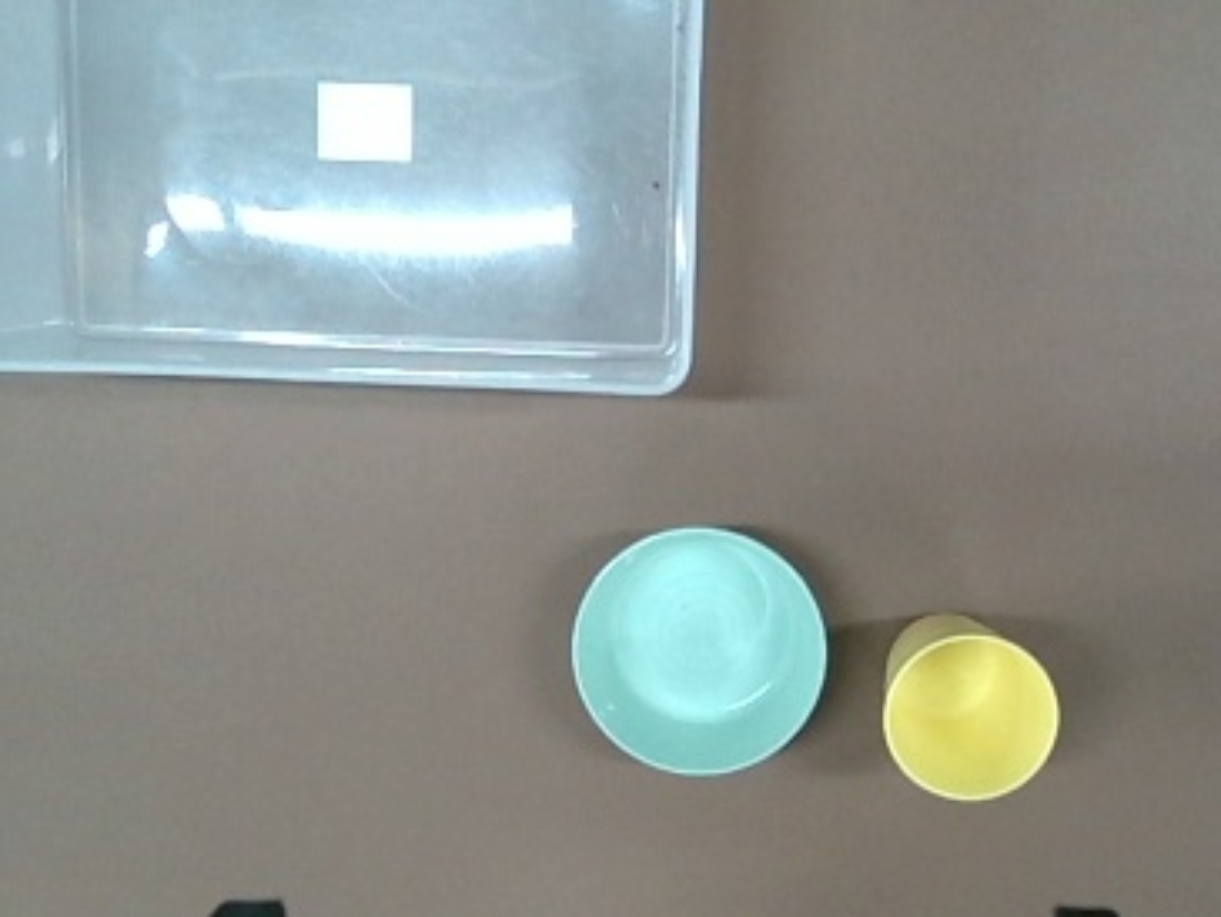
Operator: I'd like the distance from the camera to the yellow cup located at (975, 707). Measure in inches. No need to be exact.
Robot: 24 inches.
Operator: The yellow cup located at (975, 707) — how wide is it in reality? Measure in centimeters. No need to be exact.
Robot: My estimate is 8 centimeters.
